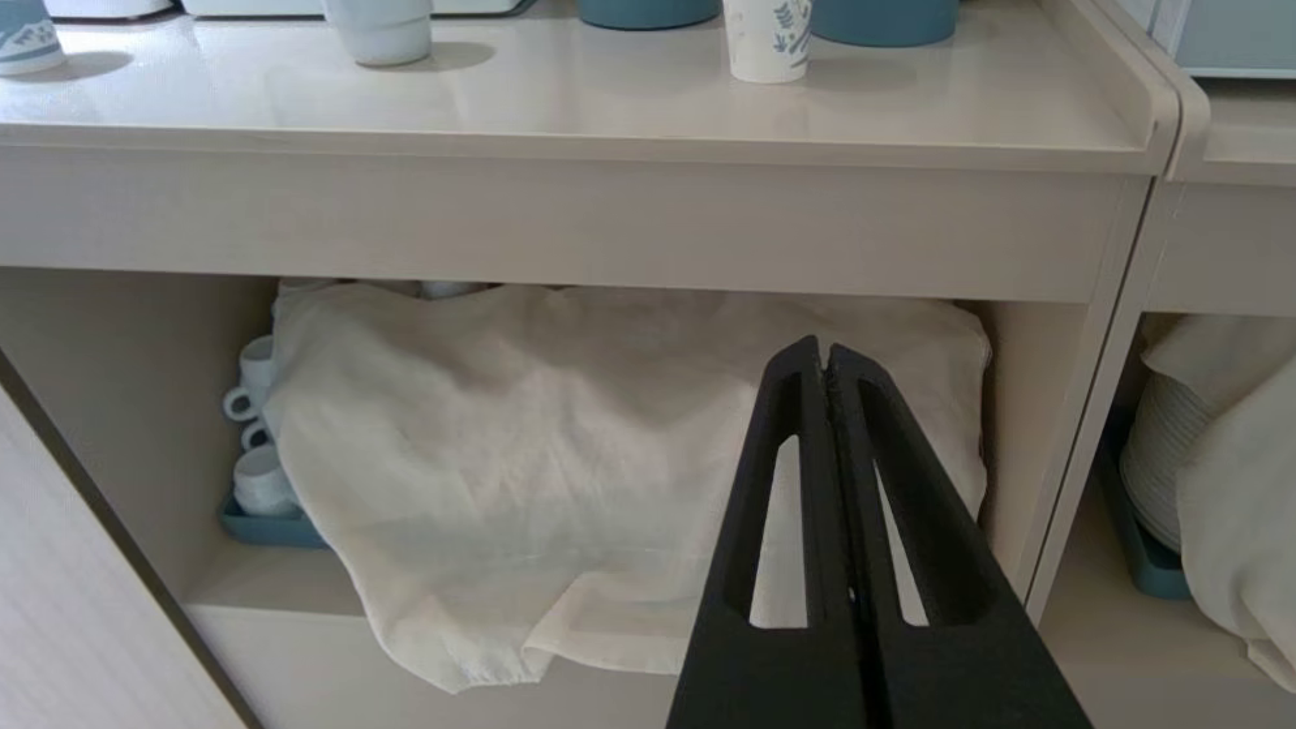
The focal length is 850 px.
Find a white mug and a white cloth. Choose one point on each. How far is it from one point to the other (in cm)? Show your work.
White mug: at (243, 401), depth ≈ 91.6 cm
White cloth: at (509, 420), depth ≈ 80.5 cm
Offset across the image ≈ 32.1 cm
Depth offset = 91.6 - 80.5 = 11.1 cm
Distance = √(offset across the image² + depth offset²) = √(32.1² + 11.1²) = 34.0 cm
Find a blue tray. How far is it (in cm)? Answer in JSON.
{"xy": [1151, 561], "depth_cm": 84.4}
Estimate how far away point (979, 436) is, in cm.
79.8
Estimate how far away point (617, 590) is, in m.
0.83
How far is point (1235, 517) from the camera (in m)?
0.76
